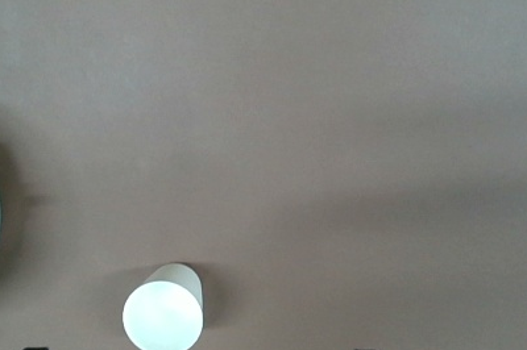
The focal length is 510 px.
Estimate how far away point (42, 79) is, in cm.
53.3
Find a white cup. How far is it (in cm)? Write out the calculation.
Location: (164, 311)
Opposite edges: (124, 309), (202, 309)
Size in the image = 202 - 124 = 78 px
True size ≈ 7.5 cm
Depth = focal length · true size / size in the image = 510 · 7.5 / 78 = 49.0 cm
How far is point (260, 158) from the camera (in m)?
0.539
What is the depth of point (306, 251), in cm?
55.5
